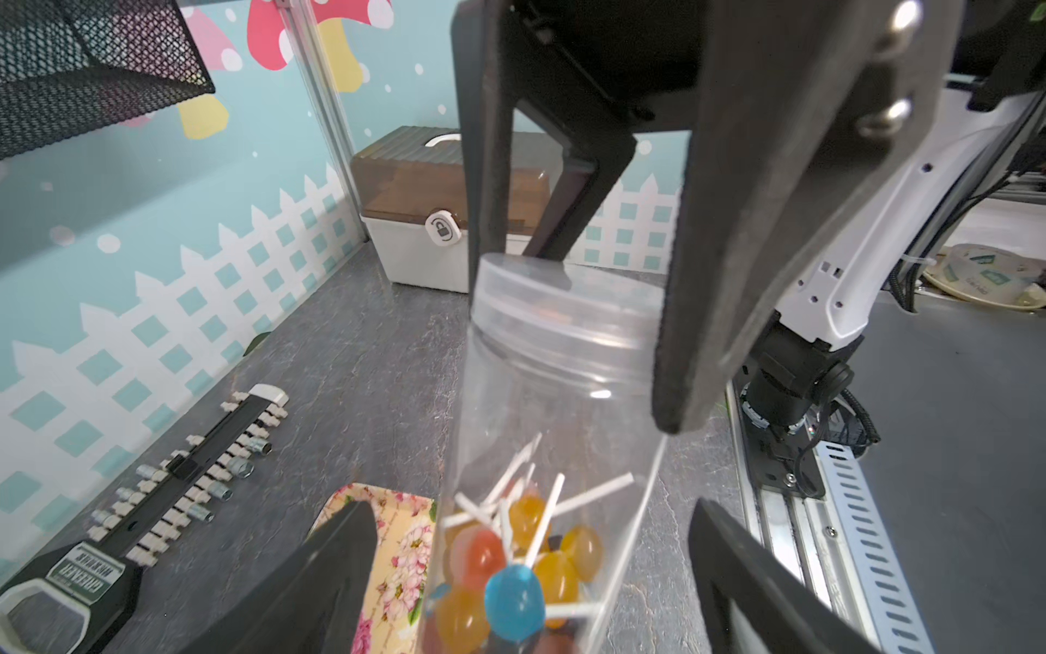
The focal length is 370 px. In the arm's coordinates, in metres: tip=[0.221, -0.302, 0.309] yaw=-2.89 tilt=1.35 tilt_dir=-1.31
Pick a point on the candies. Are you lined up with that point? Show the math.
Candies: pixel (513, 600)
Going straight down, the gripper lands: below the picture
Offset right in the picture ≈ -0.005 m
Offset up in the picture ≈ -0.014 m (measured parallel to the ground, though from here the point appears above the landing spot)
Picture right, in the arm's axes = (cos(yaw), sin(yaw)) = (cos(-2.89), sin(-2.89)) = (-0.969, -0.249)
Picture up, in the arm's axes = (-sin(yaw), cos(yaw)) = (0.249, -0.969)
Move = offset right · picture right + offset up · picture up = -0.005 · (-0.969, -0.249) + (-0.014) · (0.249, -0.969) = (0.001, 0.015) m
Target = tip + move = (0.221, -0.302) + (0.001, 0.015) = (0.222, -0.287) m
Length of the move = √(0.001² + 0.015²) = 0.015 m
Lined up (within 0.02 m)? 0.015 < 0.02, so yes
